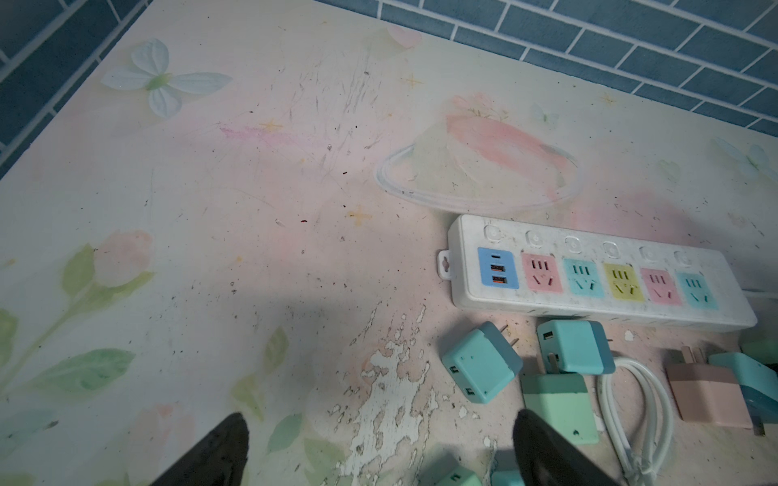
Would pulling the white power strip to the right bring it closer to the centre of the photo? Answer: no
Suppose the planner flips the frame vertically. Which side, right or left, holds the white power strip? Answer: right
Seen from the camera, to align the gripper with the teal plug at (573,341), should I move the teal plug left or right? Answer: left
